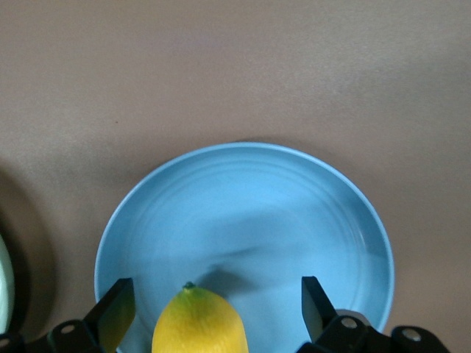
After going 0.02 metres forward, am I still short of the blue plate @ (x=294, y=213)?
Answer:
yes
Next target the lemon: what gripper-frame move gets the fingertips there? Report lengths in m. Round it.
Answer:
left 0.01, down 0.03 and back 0.00
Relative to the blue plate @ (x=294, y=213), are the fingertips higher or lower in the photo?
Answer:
lower
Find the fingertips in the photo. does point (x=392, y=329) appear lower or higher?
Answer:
lower
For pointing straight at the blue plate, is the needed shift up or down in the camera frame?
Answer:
up
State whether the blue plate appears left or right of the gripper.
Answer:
right
